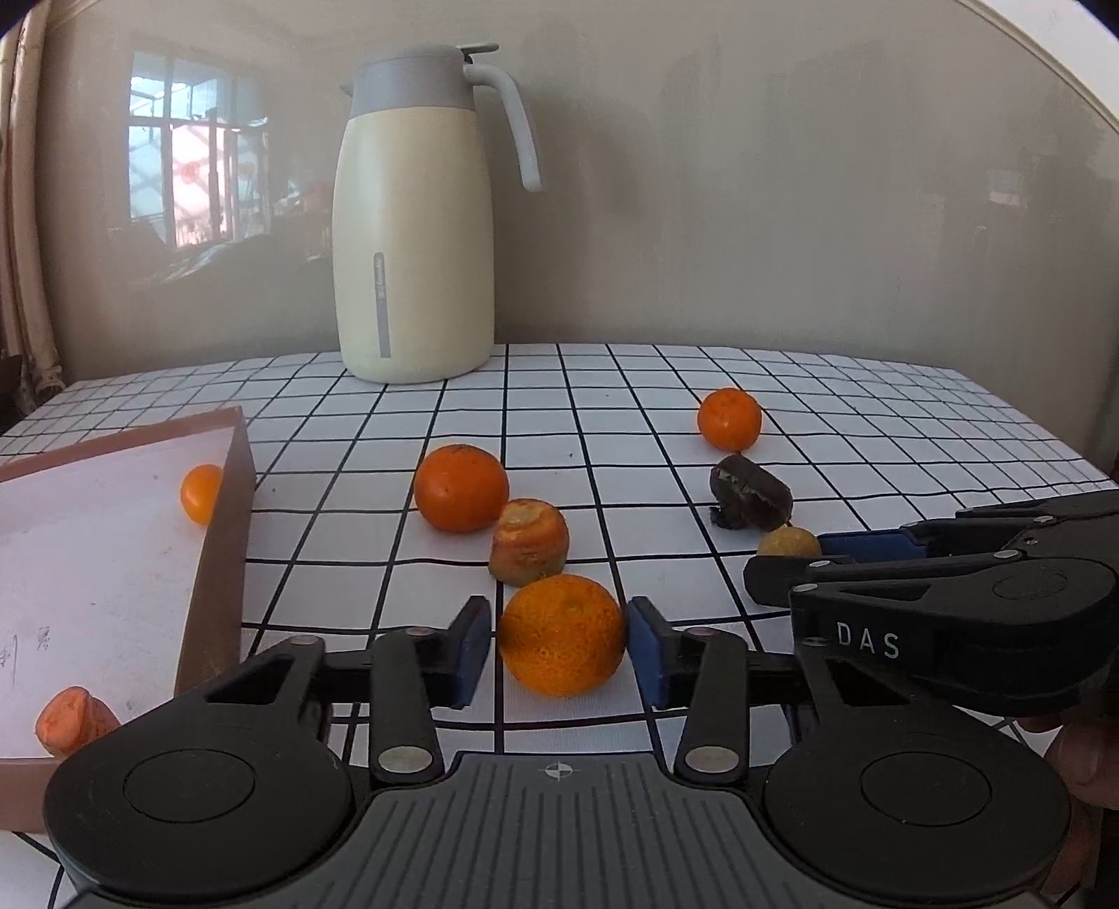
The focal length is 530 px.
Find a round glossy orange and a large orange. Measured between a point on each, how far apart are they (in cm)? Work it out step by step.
Round glossy orange: pixel (460, 487), depth: about 22.0 cm
Large orange: pixel (561, 629), depth: about 13.7 cm
Gap across the image: about 5.6 cm
Depth gap = 22.0 - 13.7 = 8.3 cm
Straight-line distance = sqrt(gap across the image^2 + depth gap^2) = sqrt(5.6^2 + 8.3^2) = 10.0 cm
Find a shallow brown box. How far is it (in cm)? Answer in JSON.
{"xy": [208, 652], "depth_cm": 12.6}
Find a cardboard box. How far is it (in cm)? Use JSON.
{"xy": [118, 594], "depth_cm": 17.3}
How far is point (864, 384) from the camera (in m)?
0.44
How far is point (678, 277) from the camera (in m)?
0.50
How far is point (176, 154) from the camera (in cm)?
37.1
